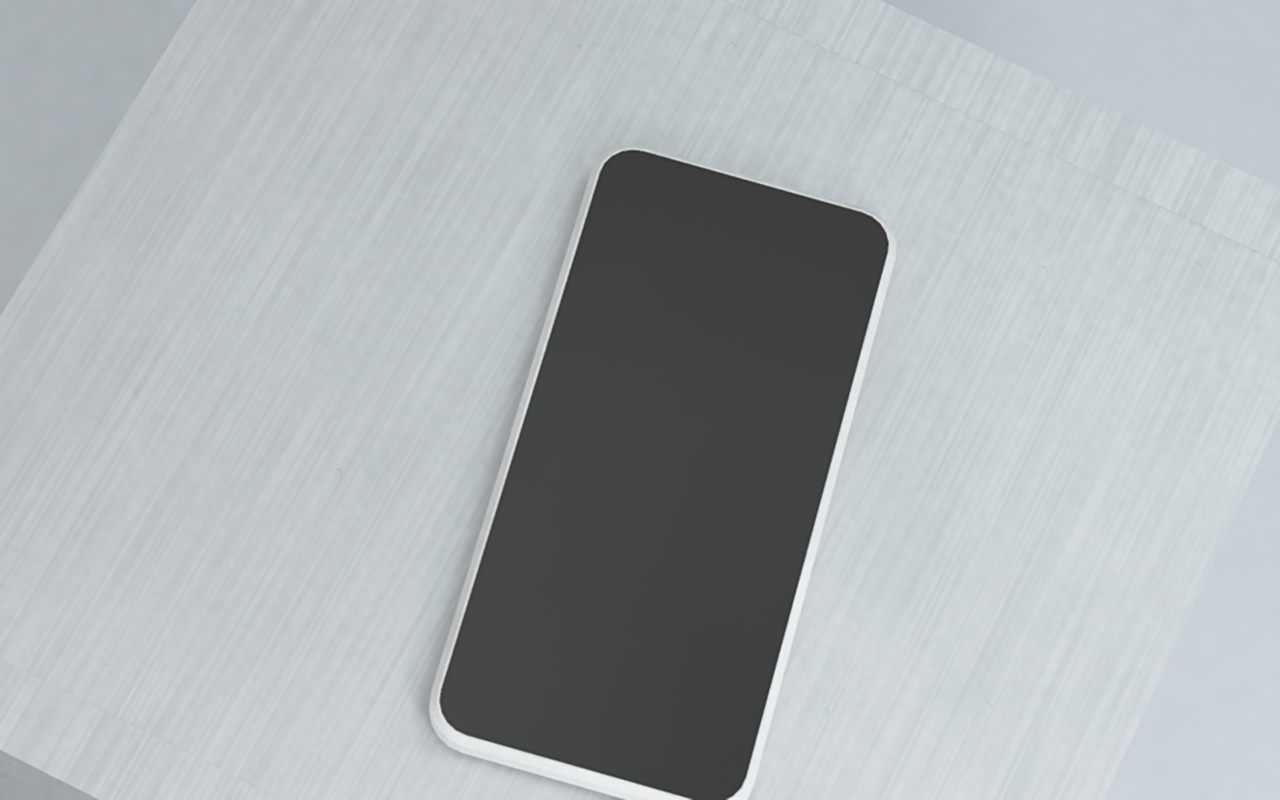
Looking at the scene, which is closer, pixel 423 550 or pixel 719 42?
pixel 423 550

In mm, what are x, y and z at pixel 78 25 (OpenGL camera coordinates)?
(-186, 124, -1233)

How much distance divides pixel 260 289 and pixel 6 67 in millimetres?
403

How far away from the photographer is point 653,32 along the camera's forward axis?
0.88 meters

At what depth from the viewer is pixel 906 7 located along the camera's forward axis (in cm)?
126.0

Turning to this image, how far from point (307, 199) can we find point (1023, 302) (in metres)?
0.17

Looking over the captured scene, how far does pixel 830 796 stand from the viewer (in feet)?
2.68

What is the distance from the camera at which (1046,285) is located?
867 mm

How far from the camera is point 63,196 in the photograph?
1.21 m

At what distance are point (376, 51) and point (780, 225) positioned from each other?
10.5 centimetres

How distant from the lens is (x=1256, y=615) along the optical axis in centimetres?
118.7

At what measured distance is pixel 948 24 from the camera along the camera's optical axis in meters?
1.26

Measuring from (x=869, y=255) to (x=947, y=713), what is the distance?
0.11 metres

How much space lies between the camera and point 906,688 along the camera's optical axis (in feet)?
2.71

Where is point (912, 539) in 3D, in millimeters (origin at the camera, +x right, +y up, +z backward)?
(61, -31, -840)

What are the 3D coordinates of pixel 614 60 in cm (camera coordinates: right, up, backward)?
(-0.6, 8.0, -88.0)

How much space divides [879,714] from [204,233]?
0.19 meters

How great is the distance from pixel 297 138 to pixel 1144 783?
42.1 cm

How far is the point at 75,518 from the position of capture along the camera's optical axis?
826 millimetres
